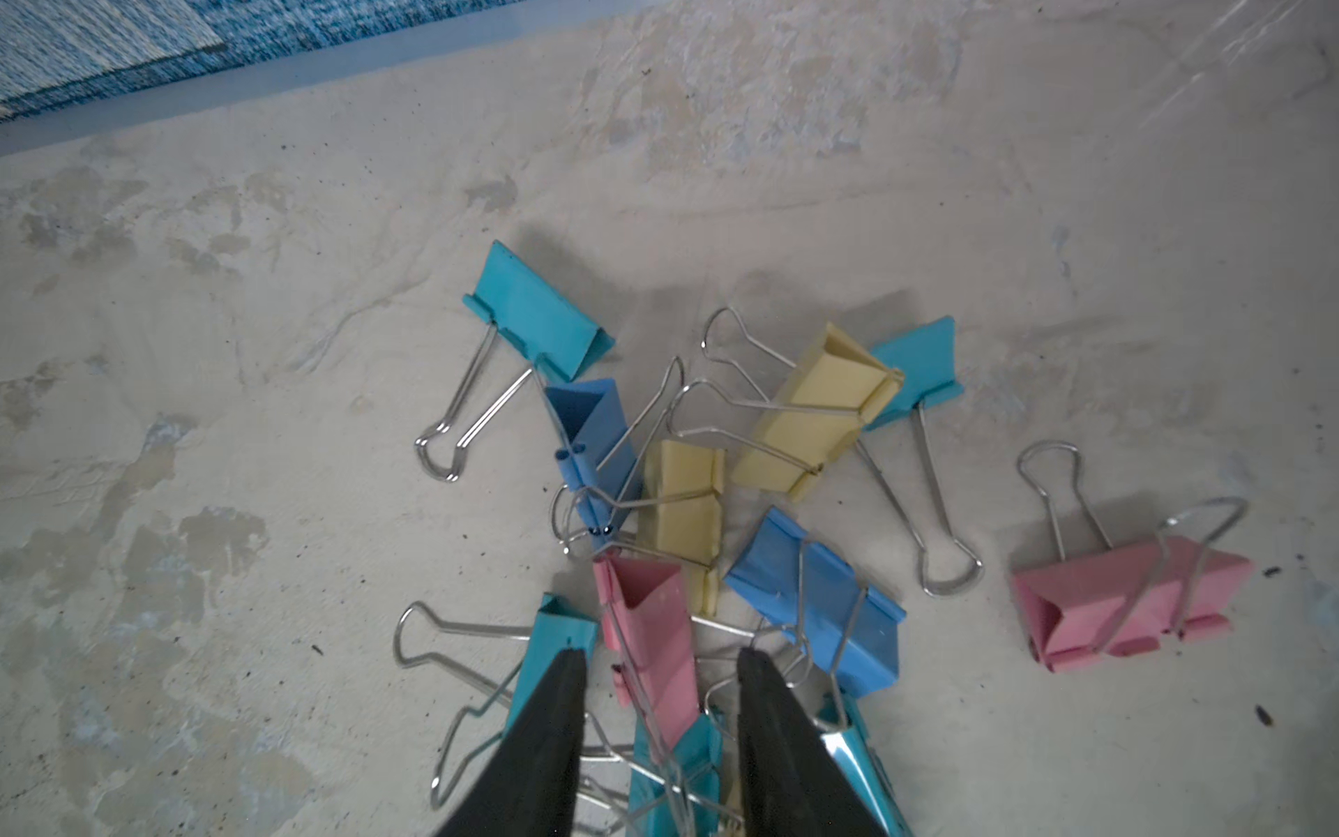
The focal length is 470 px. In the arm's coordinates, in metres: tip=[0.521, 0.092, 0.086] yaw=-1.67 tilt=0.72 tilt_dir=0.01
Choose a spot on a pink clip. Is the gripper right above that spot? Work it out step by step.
Pink clip: at (648, 630)
Going straight down, the gripper lands at: (676, 646)
Error right in the image ≈ -0.006 m
Error up in the image ≈ 0.004 m
Image right, in the arm's axes = (cos(yaw), sin(yaw)) = (cos(-1.67), sin(-1.67)) = (-0.099, -0.995)
Image up, in the arm's axes = (-sin(yaw), cos(yaw)) = (0.995, -0.099)
Move = error right × image right + error up × image up = -0.006 × (-0.099, -0.995) + 0.004 × (0.995, -0.099) = (0.005, 0.006) m
Goal = tip + move = (0.521, 0.092) + (0.005, 0.006) = (0.526, 0.098) m
Distance to move = √(0.005² + 0.006²) = 0.008 m
Lined up (within 0.02 m)? 0.008 < 0.02, so yes
